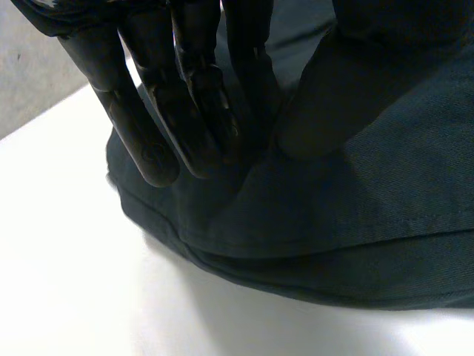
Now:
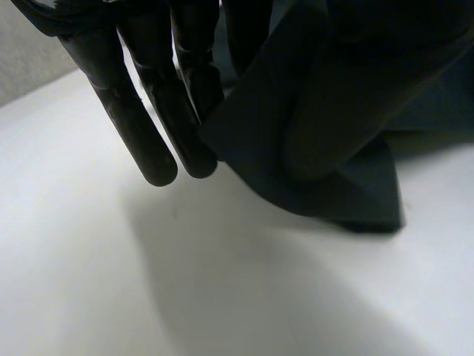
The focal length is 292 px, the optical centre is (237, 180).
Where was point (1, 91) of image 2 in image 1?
[31, 105]
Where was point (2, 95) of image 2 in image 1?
[32, 108]
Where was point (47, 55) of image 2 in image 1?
[66, 70]
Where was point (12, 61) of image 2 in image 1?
[39, 79]
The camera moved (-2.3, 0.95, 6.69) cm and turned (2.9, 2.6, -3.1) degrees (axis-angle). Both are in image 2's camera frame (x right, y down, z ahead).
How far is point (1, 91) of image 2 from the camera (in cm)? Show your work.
Same point in image 1: (31, 105)
Lens distortion: small
With the camera's turn undone = (31, 105) rotated by (-2.9, -2.6, 3.1) degrees = (17, 107)
Parallax in x = 17 - 1 = 16 px
Pixels from centre = 17 - 237 = -220 px
Depth = (focal length * move right - pixels from centre * move ahead) / parallax = (292 * (-2.3) - (-220) * 6.69) / 16 = (-671.6 - (-1471.8)) / 16 = 800.2 / 16 = 50.0 cm
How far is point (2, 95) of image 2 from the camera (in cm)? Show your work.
Same point in image 1: (32, 108)
Lens distortion: small
With the camera's turn undone = (32, 108) rotated by (-2.9, -2.6, 3.1) degrees = (18, 110)
Parallax in x = 18 - 2 = 16 px
Pixels from centre = 18 - 237 = -219 px
Depth = (focal length * move right - pixels from centre * move ahead) / parallax = (292 * (-2.3) - (-219) * 6.69) / 16 = (-671.6 - (-1465.11)) / 16 = 793.51 / 16 = 49.6 cm
